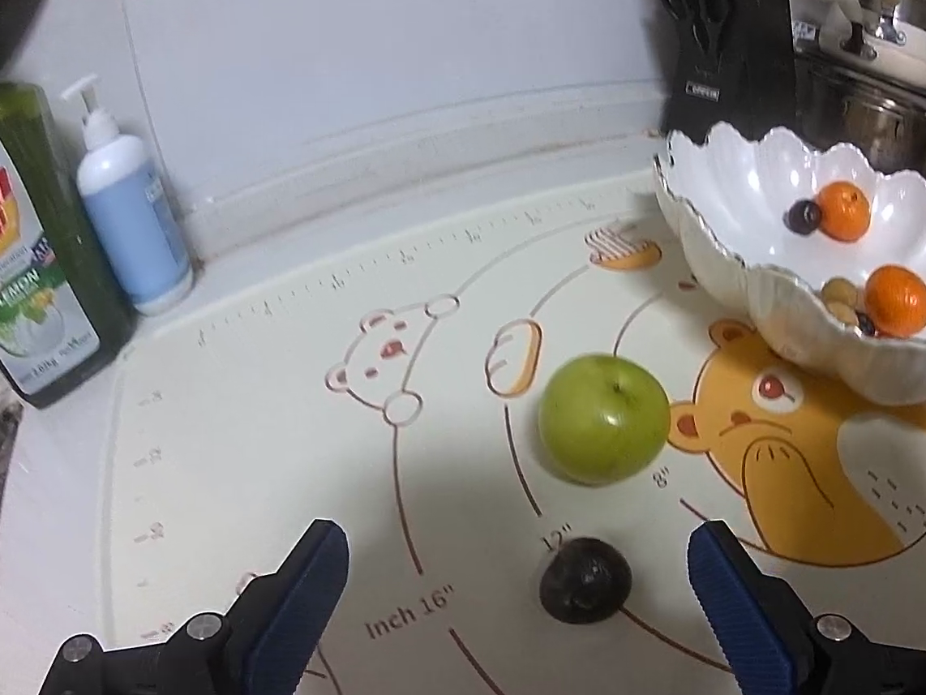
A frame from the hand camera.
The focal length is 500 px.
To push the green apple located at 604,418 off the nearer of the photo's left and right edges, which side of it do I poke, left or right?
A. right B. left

B. left

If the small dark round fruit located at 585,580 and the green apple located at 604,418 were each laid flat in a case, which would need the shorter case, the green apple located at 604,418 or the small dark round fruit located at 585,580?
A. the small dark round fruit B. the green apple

A. the small dark round fruit

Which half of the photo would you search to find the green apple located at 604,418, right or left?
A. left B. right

B. right

